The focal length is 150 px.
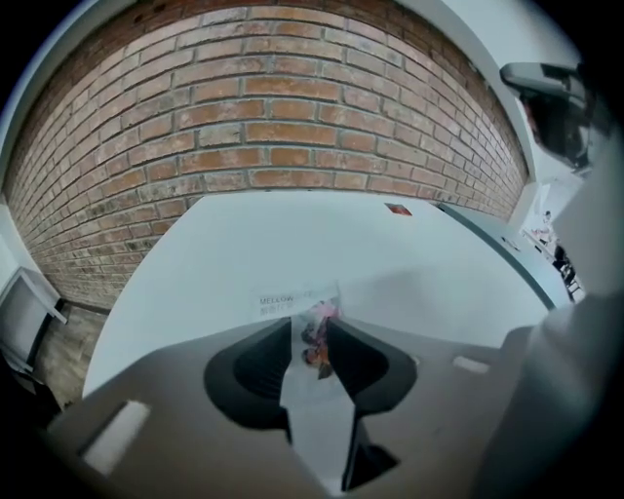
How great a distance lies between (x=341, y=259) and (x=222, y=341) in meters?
0.145

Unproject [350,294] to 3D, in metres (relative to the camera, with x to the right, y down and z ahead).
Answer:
(0.040, 0.045, 0.137)

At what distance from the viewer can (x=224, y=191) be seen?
348 mm

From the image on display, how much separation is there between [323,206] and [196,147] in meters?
0.345

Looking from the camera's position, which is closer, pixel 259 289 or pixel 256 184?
pixel 259 289

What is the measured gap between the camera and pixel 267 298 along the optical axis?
0.127 m

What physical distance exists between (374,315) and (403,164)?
50.4cm

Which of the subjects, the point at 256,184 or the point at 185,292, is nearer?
the point at 185,292

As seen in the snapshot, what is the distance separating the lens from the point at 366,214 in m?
0.301

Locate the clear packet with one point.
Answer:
(314, 315)

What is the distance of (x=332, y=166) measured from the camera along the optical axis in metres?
0.372

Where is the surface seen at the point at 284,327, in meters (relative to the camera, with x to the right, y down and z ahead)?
(-0.019, 0.058, 0.099)

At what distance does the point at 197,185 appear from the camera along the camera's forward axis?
0.316 metres

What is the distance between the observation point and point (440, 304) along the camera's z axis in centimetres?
12.9

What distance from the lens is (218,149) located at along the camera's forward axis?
0.926ft

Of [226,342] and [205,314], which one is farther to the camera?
[205,314]

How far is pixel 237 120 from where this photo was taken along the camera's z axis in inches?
9.97

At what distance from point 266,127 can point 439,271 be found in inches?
17.46
